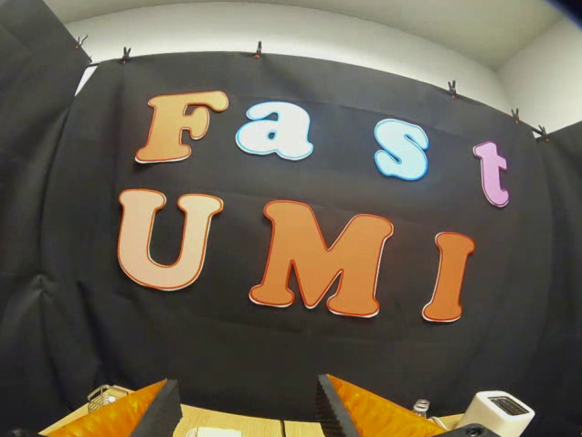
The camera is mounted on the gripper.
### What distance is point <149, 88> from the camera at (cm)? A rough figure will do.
About 91 cm

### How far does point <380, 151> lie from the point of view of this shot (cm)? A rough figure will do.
About 87 cm

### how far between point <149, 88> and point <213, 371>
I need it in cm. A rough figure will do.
About 114 cm

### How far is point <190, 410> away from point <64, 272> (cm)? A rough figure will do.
About 62 cm

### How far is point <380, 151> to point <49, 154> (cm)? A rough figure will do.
About 111 cm

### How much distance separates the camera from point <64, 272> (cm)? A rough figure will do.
About 70 cm

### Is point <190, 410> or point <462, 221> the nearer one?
Point <190, 410>

